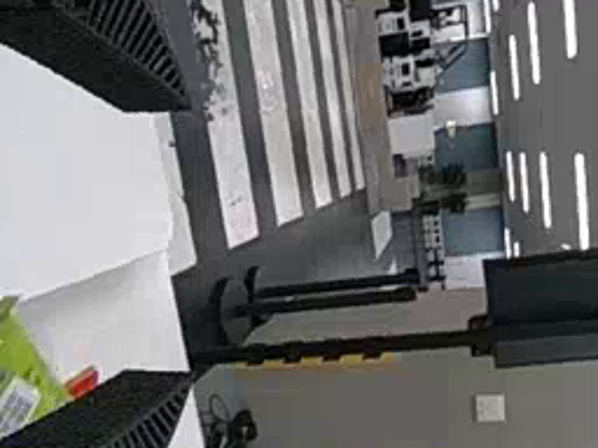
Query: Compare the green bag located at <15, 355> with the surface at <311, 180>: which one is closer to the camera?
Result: The green bag located at <15, 355> is closer.
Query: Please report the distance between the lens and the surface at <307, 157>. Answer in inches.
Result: Maybe 157.3 in.
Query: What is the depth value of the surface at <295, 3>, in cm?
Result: 416.5 cm or so.
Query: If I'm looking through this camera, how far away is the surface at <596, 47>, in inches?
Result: It's 186.4 in away.
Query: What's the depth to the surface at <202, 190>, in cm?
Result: Around 236.7 cm.
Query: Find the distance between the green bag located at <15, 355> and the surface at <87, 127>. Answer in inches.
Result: Best guess: 9.5 in.
